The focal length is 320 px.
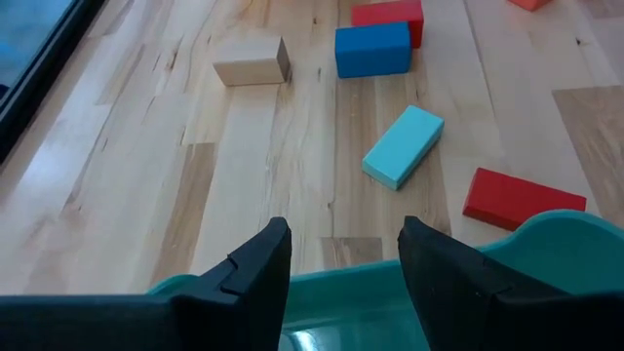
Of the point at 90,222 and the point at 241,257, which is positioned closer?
the point at 241,257

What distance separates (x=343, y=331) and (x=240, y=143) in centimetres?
16.4

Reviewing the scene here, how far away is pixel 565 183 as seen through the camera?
0.659ft

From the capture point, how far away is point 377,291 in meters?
0.167

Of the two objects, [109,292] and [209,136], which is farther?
[209,136]

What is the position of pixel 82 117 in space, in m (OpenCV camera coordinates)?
(-0.236, -0.062, 0.317)

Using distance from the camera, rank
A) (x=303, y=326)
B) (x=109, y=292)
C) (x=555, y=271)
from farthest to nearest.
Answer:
(x=109, y=292) > (x=303, y=326) > (x=555, y=271)

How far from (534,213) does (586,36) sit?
180mm

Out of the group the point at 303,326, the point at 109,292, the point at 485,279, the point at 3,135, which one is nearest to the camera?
the point at 485,279

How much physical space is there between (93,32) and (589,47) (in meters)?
0.524

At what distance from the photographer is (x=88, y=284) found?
22.7 centimetres

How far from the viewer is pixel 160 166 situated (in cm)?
26.8

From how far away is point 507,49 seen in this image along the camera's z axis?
0.863 feet

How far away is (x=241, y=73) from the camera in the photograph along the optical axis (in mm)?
283

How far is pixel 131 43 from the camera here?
14.39 inches

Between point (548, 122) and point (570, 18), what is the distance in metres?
0.118

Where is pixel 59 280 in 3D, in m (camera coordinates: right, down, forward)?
(-0.190, 0.076, 0.232)

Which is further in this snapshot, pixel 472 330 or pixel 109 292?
pixel 109 292

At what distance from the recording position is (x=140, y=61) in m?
0.345

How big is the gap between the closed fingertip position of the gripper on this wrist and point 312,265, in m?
0.103

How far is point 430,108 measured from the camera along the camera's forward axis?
0.248 metres

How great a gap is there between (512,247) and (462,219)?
6.9 cm

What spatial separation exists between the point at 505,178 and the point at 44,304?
218mm

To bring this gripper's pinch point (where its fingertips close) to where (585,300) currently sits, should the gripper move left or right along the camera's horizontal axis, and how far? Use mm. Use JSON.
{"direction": "right", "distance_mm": 25}

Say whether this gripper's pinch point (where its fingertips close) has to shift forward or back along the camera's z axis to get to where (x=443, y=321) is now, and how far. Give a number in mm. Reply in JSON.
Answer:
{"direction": "back", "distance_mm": 34}

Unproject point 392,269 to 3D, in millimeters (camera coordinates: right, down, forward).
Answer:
(37, 43, 150)

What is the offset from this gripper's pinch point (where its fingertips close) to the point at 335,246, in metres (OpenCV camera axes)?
(0.004, 0.025, 0.099)
